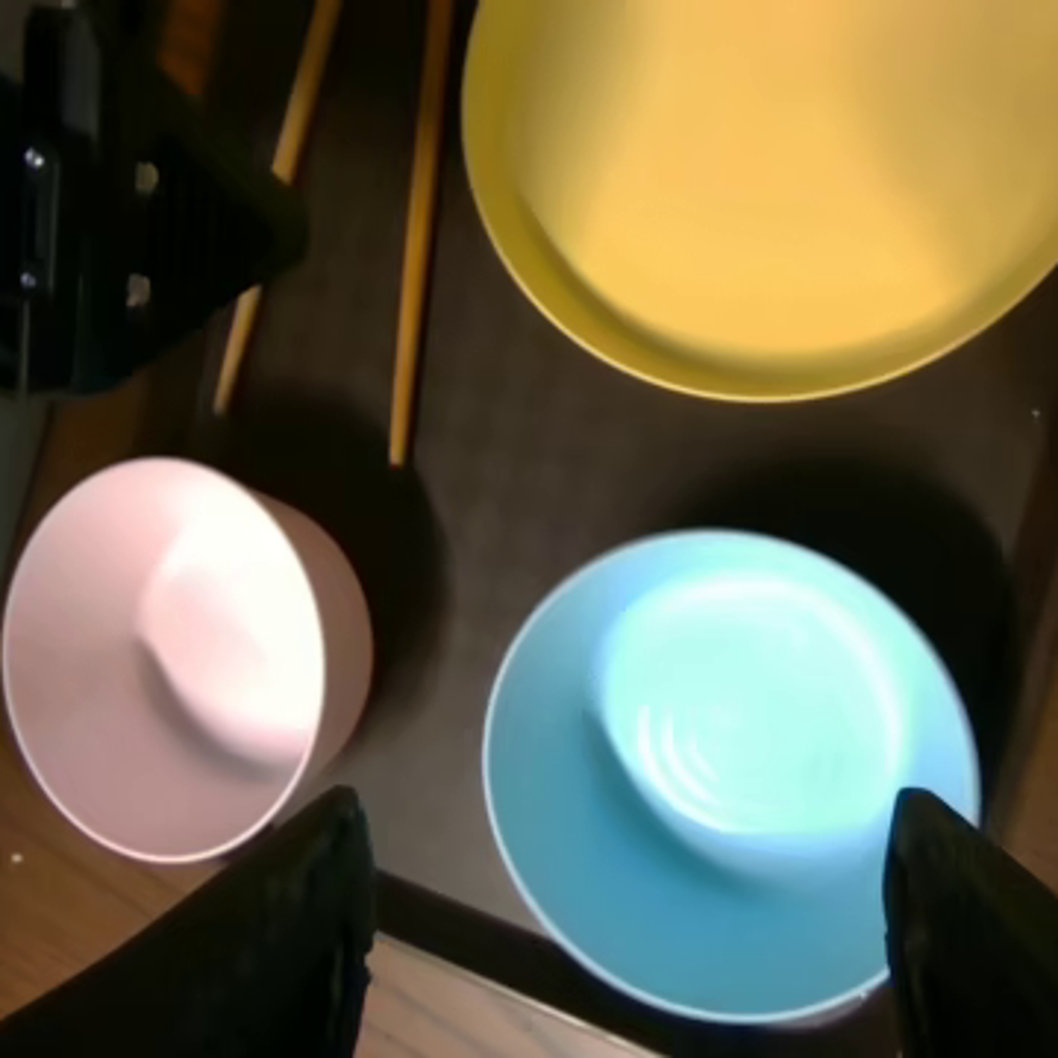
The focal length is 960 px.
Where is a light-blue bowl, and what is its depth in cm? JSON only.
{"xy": [727, 700], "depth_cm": 26.9}
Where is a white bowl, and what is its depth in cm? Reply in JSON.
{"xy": [186, 645], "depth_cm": 33.1}
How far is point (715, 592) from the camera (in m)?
0.260
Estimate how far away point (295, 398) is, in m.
0.322
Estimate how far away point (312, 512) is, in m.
0.319
